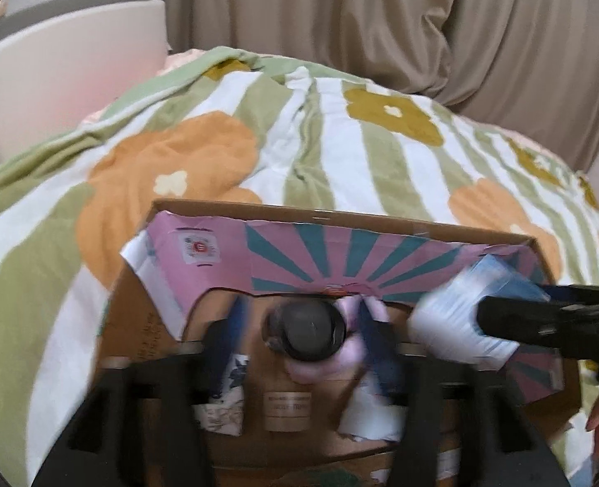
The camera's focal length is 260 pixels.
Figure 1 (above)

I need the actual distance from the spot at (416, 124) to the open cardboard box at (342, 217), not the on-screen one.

~52.0 cm.

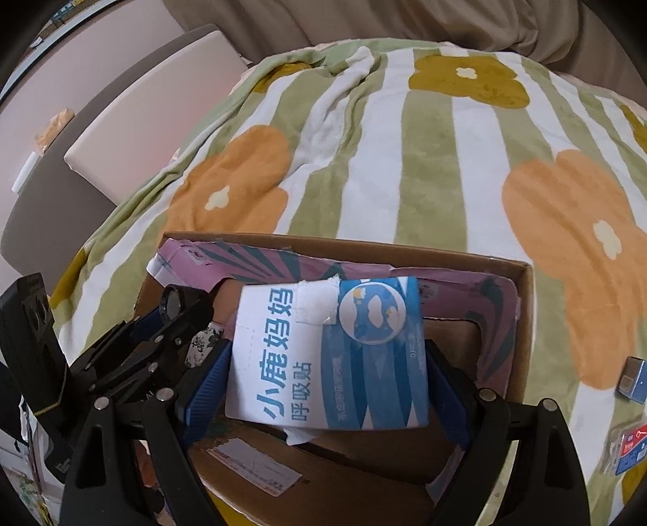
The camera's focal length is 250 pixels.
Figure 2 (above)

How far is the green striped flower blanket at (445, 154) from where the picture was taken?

~25.3 cm.

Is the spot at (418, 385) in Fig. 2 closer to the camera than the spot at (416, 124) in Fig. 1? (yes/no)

Yes.

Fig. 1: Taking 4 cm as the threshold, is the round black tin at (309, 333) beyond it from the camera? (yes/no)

Yes.

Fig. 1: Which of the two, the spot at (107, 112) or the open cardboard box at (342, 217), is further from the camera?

The spot at (107, 112).

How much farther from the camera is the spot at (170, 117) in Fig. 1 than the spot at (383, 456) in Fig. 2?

15.8 cm.

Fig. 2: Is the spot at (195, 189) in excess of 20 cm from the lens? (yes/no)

Yes.

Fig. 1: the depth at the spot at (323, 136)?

~40.1 cm.

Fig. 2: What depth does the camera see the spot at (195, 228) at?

~32.7 cm.

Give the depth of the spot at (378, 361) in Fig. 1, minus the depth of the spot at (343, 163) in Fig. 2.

-23.8 cm.

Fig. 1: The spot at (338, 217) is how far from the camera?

~15.1 cm.

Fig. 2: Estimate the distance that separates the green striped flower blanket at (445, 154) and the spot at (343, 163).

~13.7 cm.

